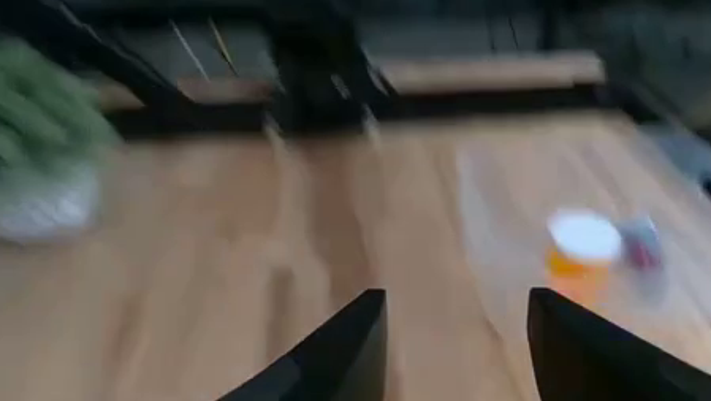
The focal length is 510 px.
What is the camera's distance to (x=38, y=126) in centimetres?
39.5

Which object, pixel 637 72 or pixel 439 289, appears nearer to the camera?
pixel 439 289

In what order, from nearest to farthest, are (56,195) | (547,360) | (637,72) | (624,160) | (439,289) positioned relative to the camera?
(547,360), (439,289), (56,195), (624,160), (637,72)

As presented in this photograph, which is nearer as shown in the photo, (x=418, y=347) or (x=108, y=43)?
(x=418, y=347)

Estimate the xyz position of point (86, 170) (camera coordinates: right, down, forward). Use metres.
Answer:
(-0.215, -0.024, 0.443)

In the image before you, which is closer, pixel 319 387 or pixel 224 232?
pixel 319 387

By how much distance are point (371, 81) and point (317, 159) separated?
127 mm

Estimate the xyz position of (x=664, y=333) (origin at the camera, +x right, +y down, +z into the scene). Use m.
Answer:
(0.209, 0.090, 0.319)

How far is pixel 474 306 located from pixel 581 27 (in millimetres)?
3488

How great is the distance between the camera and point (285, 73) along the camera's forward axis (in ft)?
1.893

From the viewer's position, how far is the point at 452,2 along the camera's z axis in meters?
3.295

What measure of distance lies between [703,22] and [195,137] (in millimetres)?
3701

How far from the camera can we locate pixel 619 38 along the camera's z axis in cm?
317.9

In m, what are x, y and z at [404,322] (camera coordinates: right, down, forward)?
(0.035, 0.084, 0.348)

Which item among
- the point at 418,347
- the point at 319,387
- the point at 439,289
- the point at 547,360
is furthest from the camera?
the point at 439,289

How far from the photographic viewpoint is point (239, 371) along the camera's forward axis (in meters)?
0.327

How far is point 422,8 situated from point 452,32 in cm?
24.6

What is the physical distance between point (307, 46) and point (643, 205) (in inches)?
14.54

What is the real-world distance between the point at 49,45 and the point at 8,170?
0.605ft

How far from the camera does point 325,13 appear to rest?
529 mm

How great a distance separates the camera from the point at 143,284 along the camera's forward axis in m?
0.398

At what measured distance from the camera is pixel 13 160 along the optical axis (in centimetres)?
39.0

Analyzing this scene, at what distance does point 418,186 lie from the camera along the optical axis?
1.583 ft
